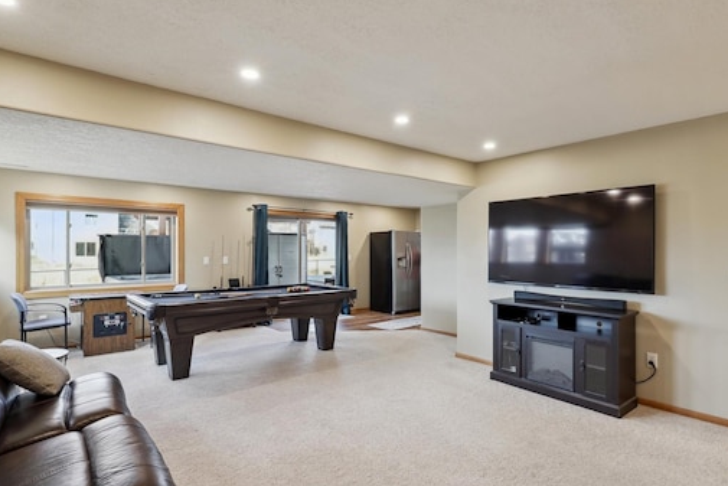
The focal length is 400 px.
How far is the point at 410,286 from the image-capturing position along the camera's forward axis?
8317 millimetres

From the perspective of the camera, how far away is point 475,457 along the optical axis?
2.54m

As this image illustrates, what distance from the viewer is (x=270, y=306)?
458 cm

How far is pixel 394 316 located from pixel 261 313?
388 centimetres

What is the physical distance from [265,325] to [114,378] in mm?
4347

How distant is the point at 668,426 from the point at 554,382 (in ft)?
2.83

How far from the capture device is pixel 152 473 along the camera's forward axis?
155 cm

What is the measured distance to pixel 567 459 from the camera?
2516 mm

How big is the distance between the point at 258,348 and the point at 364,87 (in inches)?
151

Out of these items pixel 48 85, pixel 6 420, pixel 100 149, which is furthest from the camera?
pixel 100 149

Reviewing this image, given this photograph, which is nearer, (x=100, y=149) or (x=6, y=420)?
(x=6, y=420)

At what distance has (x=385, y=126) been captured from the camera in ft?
11.8

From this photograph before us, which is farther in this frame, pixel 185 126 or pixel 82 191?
pixel 82 191

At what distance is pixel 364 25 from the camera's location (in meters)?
2.01

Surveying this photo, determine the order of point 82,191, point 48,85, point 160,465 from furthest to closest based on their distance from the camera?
1. point 82,191
2. point 48,85
3. point 160,465

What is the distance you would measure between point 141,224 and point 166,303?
8.44 feet

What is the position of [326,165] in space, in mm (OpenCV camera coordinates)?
(-343, -723, 3804)

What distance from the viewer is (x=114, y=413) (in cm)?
214

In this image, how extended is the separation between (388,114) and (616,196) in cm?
215

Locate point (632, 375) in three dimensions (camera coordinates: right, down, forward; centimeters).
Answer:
(232, 115, 338)

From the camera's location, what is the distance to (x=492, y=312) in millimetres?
4516

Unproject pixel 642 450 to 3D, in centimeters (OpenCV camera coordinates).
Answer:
(188, 140, 262)

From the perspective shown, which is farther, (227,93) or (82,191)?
(82,191)
